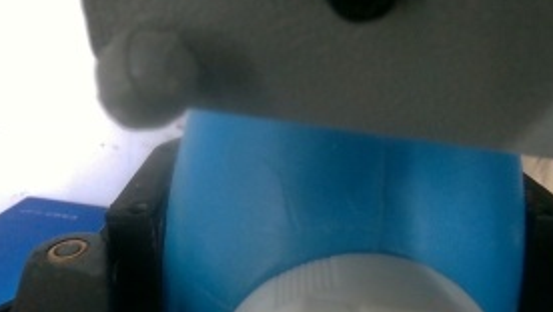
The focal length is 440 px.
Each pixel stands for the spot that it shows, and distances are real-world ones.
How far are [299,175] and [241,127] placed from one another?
12mm

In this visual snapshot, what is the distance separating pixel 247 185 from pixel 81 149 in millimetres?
333

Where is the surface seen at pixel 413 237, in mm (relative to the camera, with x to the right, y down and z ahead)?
(21, 12, 66)

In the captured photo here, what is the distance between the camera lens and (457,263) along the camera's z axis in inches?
2.65

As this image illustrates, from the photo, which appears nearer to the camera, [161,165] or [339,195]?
[339,195]

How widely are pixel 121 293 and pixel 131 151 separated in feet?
0.976

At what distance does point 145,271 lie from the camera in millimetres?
77

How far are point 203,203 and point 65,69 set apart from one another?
0.320 m

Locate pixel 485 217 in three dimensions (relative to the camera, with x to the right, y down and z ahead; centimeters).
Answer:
(3.3, 1.0, 6.9)

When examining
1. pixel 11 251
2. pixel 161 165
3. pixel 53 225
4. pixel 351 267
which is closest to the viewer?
pixel 351 267

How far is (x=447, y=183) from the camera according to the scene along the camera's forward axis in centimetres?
6.7

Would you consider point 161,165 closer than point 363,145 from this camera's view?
No

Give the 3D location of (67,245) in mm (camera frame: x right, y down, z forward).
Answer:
(-35, 15, 73)

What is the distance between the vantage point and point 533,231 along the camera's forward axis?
0.075 metres

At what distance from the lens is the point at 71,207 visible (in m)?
0.364

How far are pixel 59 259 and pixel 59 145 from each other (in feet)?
1.074

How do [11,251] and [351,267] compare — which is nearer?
[351,267]

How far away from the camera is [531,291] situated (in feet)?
0.259

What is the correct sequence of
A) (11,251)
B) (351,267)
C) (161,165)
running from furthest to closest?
(11,251)
(161,165)
(351,267)

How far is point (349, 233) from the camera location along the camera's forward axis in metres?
0.065

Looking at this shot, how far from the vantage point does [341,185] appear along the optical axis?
0.066 meters

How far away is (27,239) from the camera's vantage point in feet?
1.017

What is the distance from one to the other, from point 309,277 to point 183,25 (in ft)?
0.125
